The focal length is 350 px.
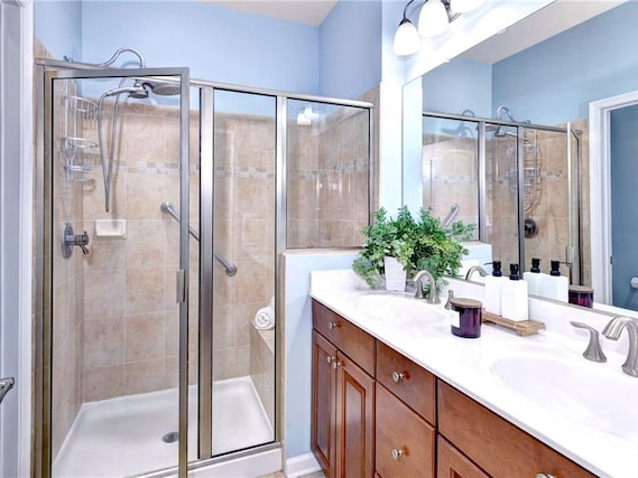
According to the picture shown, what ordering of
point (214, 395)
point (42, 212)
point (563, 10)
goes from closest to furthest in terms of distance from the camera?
1. point (563, 10)
2. point (42, 212)
3. point (214, 395)

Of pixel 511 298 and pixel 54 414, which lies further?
pixel 54 414

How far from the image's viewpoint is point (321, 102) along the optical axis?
1.96 m

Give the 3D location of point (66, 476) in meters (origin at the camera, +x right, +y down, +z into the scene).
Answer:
(-1.10, 1.04, 1.53)

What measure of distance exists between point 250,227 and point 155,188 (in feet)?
1.67

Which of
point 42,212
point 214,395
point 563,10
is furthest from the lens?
point 214,395

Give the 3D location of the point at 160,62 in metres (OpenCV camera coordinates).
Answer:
(-1.05, -1.18, 2.33)

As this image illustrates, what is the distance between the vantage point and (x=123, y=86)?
154 cm

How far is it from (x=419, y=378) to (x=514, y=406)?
291 millimetres

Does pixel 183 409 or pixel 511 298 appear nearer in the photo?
pixel 511 298

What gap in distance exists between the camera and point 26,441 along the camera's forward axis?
131 cm

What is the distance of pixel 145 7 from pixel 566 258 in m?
2.74

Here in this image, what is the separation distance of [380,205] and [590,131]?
0.98m

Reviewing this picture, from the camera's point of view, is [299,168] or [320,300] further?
[299,168]

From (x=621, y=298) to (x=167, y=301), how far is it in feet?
5.64

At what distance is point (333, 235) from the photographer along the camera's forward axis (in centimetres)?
204

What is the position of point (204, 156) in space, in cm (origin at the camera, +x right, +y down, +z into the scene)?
(-56, -40, 170)

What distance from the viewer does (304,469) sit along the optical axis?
1749mm

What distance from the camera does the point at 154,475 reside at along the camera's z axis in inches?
62.4

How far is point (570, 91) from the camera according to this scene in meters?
1.17

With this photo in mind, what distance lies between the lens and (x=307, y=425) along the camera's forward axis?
1792 millimetres

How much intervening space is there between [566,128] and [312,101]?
3.96 feet

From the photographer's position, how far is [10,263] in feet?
4.00
